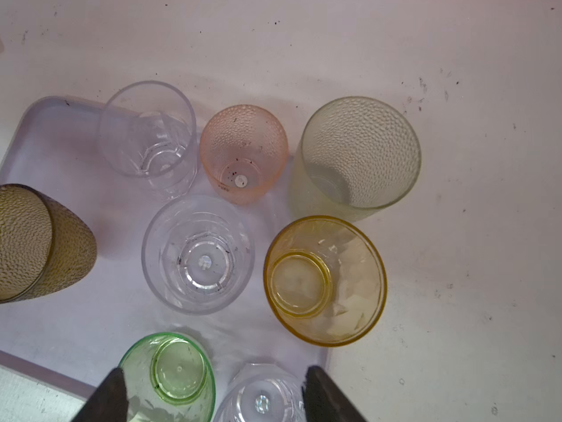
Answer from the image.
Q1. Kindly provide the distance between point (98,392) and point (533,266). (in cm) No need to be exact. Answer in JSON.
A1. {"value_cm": 40}

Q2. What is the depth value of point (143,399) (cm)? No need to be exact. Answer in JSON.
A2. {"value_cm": 23}

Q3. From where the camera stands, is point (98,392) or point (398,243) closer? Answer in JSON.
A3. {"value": "point (98,392)"}

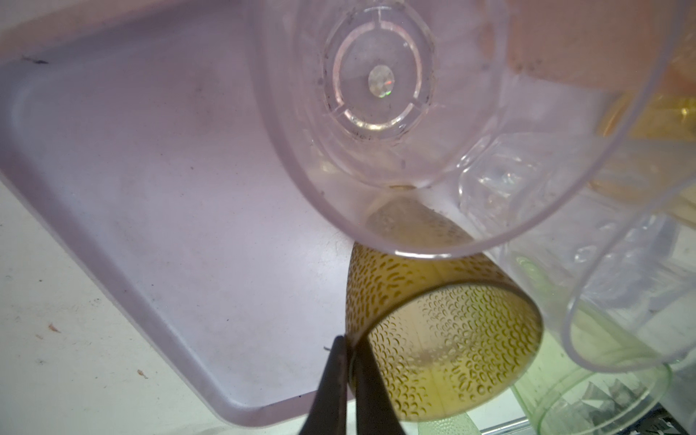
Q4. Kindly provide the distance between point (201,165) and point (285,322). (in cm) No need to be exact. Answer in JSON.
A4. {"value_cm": 12}

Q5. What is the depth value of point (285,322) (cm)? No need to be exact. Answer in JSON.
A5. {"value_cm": 18}

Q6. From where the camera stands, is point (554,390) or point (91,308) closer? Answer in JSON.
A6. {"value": "point (554,390)"}

